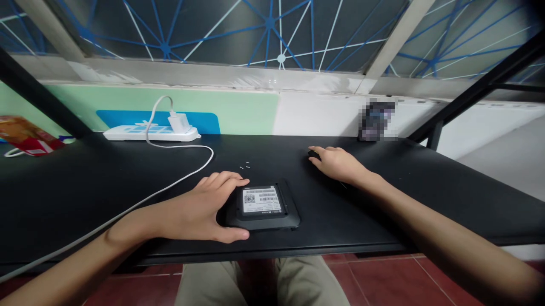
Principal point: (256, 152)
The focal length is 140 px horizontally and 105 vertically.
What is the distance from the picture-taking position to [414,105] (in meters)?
0.413

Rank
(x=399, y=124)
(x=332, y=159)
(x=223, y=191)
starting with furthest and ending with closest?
(x=399, y=124) > (x=332, y=159) > (x=223, y=191)

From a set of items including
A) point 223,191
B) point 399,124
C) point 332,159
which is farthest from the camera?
point 399,124

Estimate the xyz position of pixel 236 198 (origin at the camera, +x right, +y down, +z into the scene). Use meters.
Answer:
(-0.033, 0.099, 0.221)

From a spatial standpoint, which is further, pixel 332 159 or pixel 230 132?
pixel 230 132

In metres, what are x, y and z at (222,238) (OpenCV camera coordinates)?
(-0.041, 0.137, 0.162)

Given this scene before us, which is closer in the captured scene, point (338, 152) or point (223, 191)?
point (223, 191)

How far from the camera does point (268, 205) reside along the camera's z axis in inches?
8.34

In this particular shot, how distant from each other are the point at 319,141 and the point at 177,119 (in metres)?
0.460

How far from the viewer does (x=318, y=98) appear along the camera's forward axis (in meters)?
0.407

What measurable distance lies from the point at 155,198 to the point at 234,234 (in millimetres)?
157

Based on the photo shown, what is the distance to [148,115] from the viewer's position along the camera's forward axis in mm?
419

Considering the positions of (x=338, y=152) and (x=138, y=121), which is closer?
(x=338, y=152)

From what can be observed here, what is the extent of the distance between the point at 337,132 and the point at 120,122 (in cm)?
70.4

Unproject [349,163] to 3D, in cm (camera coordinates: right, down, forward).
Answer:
(17.4, 2.7, 25.2)

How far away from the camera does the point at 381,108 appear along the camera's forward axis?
0.418 m

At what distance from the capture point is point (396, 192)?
20.8 cm

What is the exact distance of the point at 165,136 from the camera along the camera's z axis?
1.250ft

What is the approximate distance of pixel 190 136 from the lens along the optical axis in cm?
40.2

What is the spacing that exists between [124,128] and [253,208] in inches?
19.08

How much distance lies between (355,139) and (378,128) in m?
0.076

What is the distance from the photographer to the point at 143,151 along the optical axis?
385 millimetres

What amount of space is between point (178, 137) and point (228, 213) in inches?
12.44
